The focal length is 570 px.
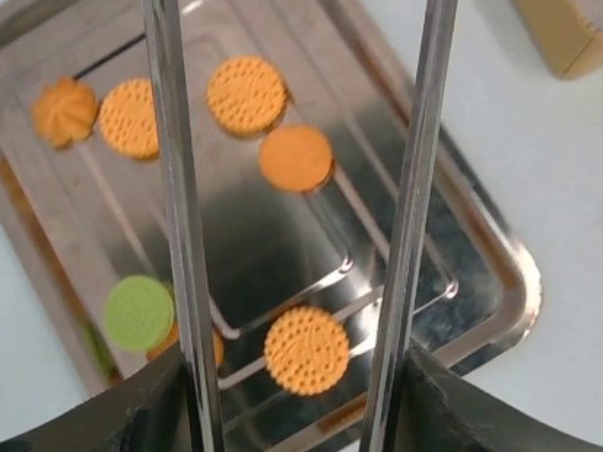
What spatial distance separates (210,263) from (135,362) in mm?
75

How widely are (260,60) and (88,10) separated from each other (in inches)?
4.88

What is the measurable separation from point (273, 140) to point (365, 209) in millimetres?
69

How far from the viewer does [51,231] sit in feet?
1.170

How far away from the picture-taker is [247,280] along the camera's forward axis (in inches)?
13.40

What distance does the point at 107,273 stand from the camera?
1.143 feet

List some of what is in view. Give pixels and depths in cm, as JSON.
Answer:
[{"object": "steel tray", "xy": [516, 292], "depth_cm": 32.1}]

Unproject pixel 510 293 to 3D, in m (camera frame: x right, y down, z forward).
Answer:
(0.119, 0.039, 0.322)

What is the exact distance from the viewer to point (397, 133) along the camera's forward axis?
34.8 centimetres

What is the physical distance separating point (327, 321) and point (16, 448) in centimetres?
25.4

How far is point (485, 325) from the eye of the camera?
32.2 cm

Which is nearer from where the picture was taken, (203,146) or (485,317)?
(485,317)

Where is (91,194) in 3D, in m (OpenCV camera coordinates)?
(-0.131, -0.019, 0.358)

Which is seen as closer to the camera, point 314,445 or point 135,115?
point 314,445

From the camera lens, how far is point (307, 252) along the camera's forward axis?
1.116ft

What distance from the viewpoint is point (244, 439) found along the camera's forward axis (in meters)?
0.323

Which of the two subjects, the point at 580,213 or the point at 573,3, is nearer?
the point at 573,3

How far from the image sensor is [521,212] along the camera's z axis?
334mm
